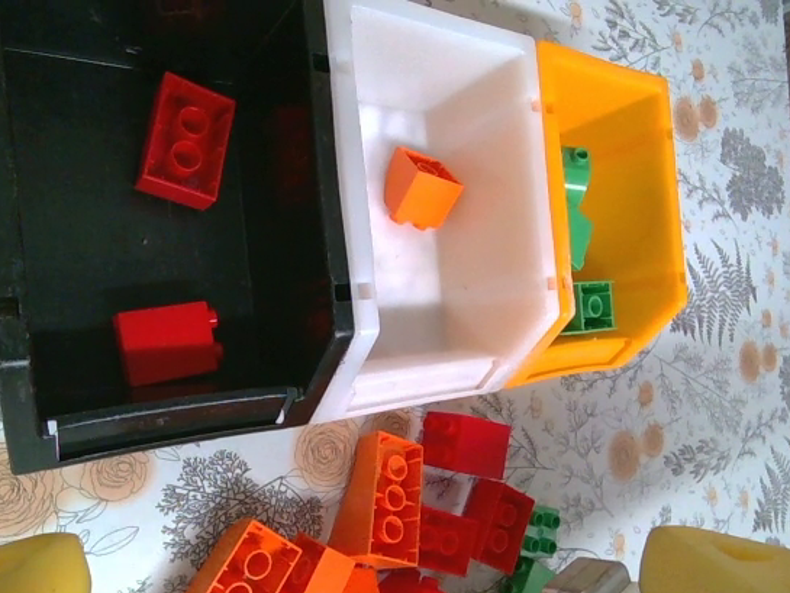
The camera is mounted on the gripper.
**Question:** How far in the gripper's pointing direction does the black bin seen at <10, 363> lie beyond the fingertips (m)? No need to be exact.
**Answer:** Something like 0.07 meters.

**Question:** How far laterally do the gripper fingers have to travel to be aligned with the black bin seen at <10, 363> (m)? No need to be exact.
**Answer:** Roughly 0.10 meters to the left.

